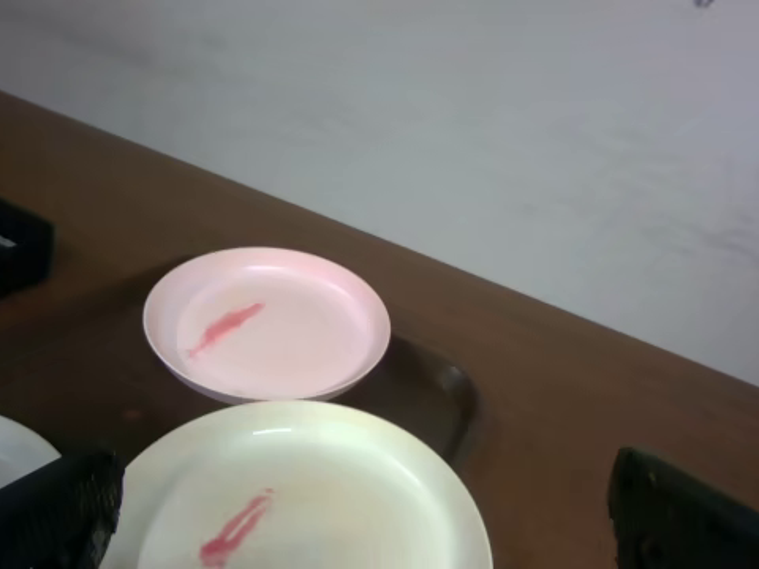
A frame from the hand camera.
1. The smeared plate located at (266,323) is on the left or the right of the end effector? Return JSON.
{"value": "left"}
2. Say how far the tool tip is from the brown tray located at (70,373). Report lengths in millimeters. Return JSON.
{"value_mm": 308}
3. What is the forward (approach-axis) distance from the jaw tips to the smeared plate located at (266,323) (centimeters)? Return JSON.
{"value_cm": 30.3}
